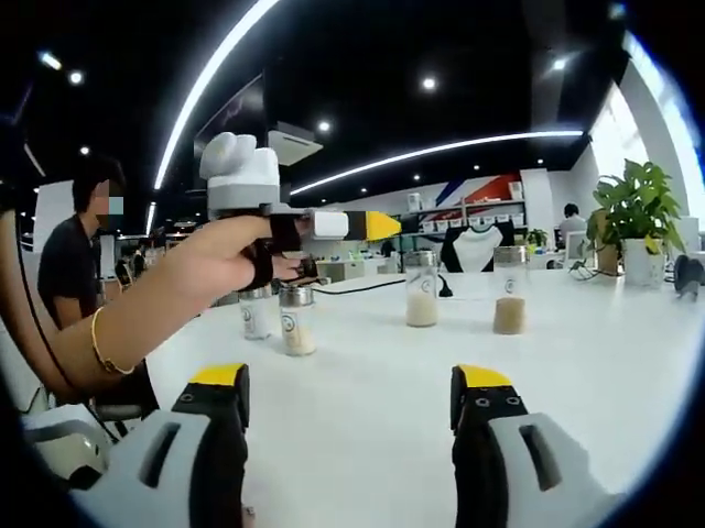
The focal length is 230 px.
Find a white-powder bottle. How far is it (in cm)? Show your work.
Pixel: (294, 297)
Opposite edges: (281, 321), (312, 319)
Size in pixels = sqrt((312 - 281)^2 + (321 - 319)^2) = 31 px
Physical size: about 3.9 cm
Depth = focal length * physical size / size in pixels = 230 * 3.9 / 31 = 28.9 cm
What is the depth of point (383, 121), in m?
3.118
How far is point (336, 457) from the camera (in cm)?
11.0
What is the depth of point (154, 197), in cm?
379.4
